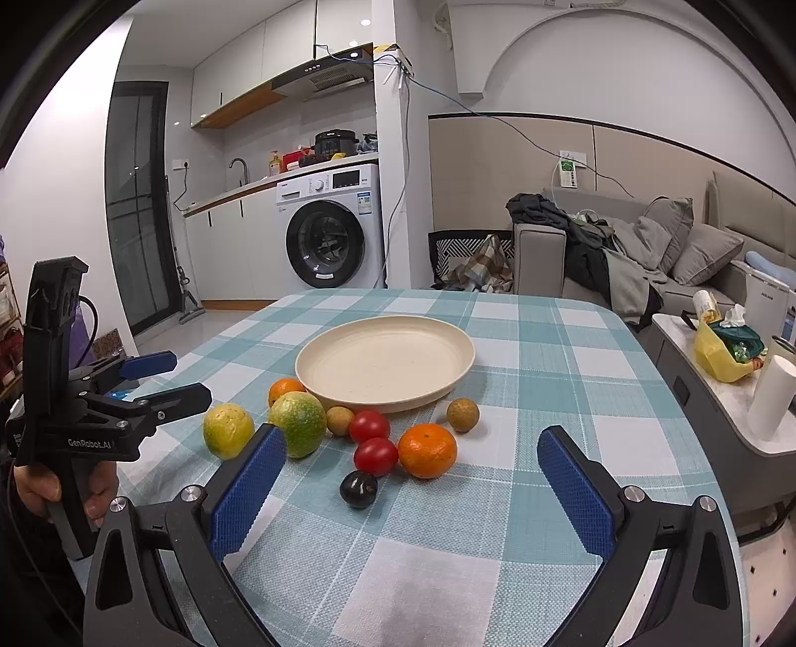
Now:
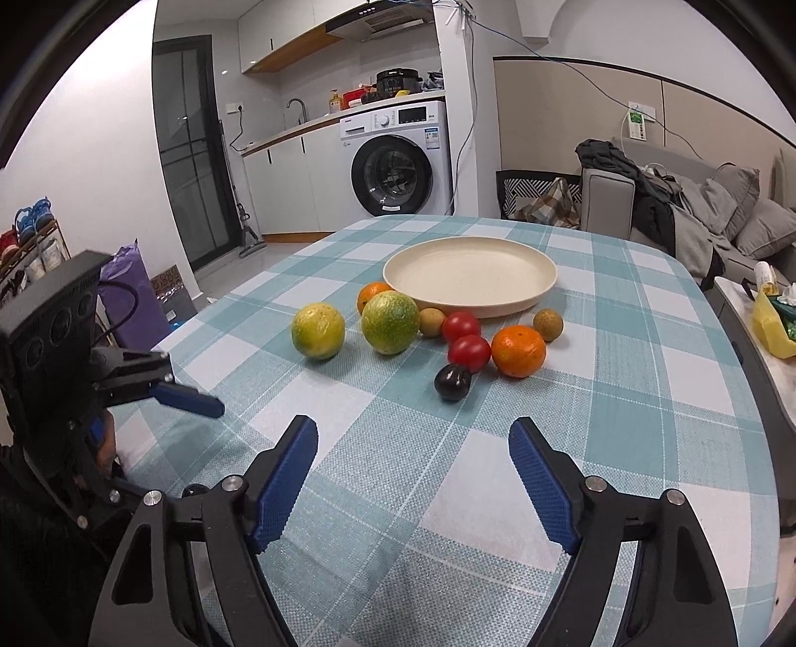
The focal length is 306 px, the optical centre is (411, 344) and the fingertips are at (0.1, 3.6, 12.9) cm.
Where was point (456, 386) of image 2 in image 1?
[360, 495]
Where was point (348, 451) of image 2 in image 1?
[261, 559]
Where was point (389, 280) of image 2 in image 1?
[300, 374]
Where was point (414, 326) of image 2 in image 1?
[319, 428]
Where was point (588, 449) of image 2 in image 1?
[507, 548]
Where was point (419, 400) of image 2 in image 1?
[327, 507]
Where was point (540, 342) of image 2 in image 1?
[448, 441]
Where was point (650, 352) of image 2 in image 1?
[579, 425]
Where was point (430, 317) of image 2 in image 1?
[336, 416]
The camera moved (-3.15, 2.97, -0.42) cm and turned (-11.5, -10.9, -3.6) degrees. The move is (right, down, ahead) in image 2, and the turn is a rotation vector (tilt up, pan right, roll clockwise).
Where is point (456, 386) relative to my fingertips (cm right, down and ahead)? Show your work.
In image 1: (360, 495)
Lens distortion: too large to triangulate
Depth by eye ≈ 19.8 cm
Right of the camera = (x − centre x) × depth ÷ focal length = (456 − 411) × 19.8 ÷ 306 = 2.9 cm
Down from the camera = (y − centre y) × depth ÷ focal length = (386 − 344) × 19.8 ÷ 306 = 2.7 cm
Offset = (right, down, depth) − fingertips = (2.9, 2.7, 19.8) − (0.1, 3.6, 12.9) = (2.8, -0.9, 6.9) cm
Between the fingers? no
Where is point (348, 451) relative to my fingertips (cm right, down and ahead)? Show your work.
In image 1: (261, 559)
Lens distortion: too large to triangulate
Depth by eye ≈ 18.2 cm
Right of the camera ≈ -4.0 cm
Down from the camera ≈ 6.8 cm
Offset = (right, down, depth) − fingertips = (-4.0, 6.8, 18.2) − (0.1, 3.6, 12.9) = (-4.1, 3.2, 5.3) cm
Between the fingers? no
